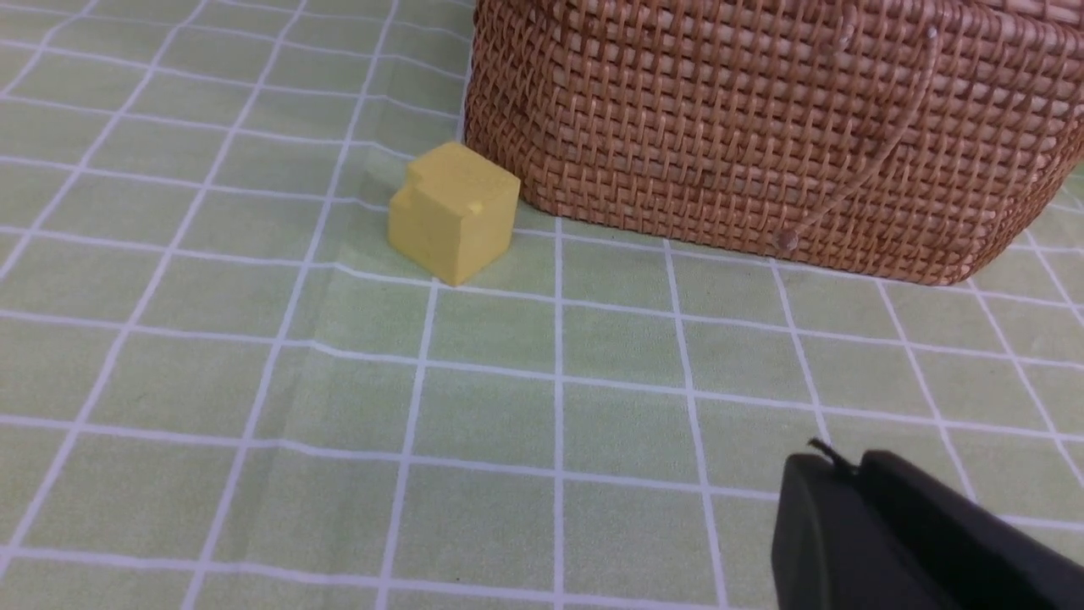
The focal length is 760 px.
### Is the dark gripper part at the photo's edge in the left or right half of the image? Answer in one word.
Right

### Tell me the distance from the camera to the yellow cube at (454, 212).
~27.9 cm

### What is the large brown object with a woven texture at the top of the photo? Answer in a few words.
A woven basket

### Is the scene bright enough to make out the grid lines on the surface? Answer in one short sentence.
Yes, the lighting is bright enough to see the grid lines clearly.

